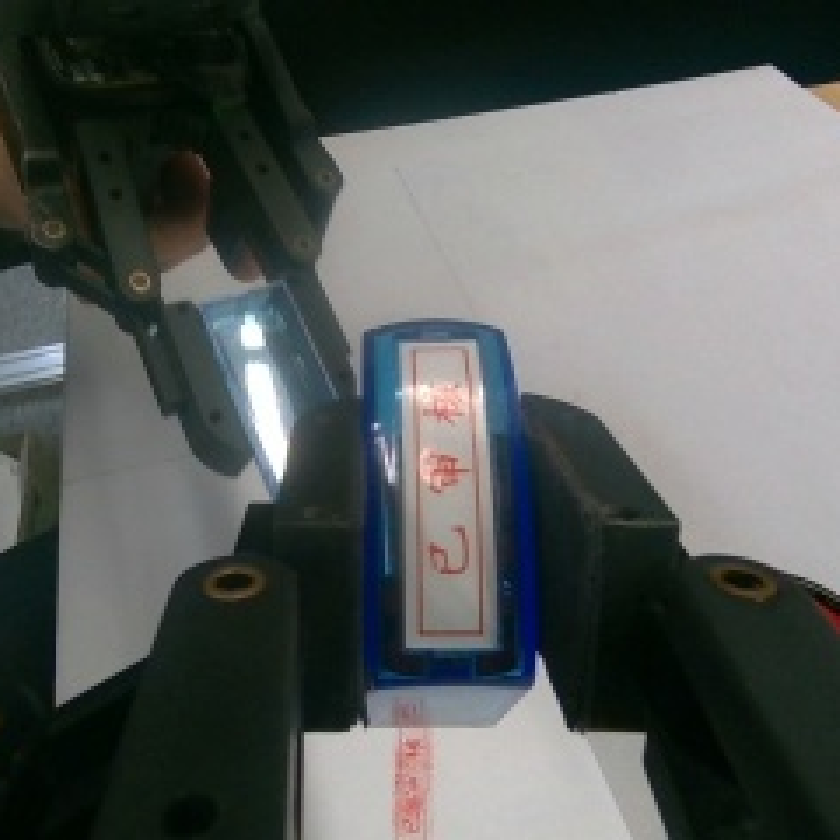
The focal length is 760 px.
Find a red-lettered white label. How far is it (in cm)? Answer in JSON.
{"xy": [449, 558], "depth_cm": 8.6}
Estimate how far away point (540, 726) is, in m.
0.24
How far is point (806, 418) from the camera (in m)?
0.32
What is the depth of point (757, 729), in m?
0.06
